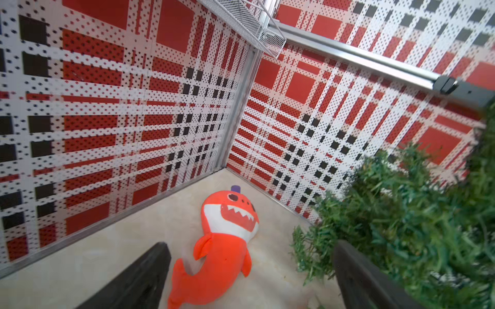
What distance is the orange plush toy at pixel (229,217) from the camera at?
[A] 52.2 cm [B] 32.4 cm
[B]
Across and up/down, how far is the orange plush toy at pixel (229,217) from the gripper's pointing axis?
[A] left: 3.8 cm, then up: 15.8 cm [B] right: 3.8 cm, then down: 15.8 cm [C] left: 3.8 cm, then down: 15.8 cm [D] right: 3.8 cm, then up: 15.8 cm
[C]
